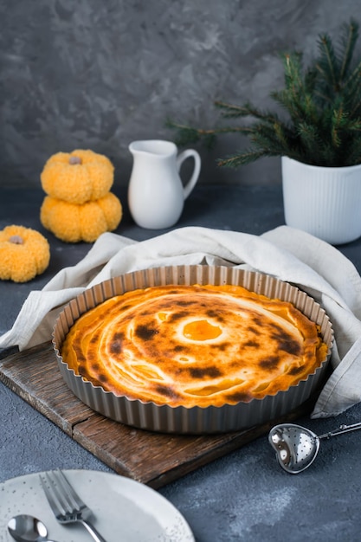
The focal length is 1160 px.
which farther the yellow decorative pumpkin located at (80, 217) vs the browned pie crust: the yellow decorative pumpkin
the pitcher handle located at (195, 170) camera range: 5 feet
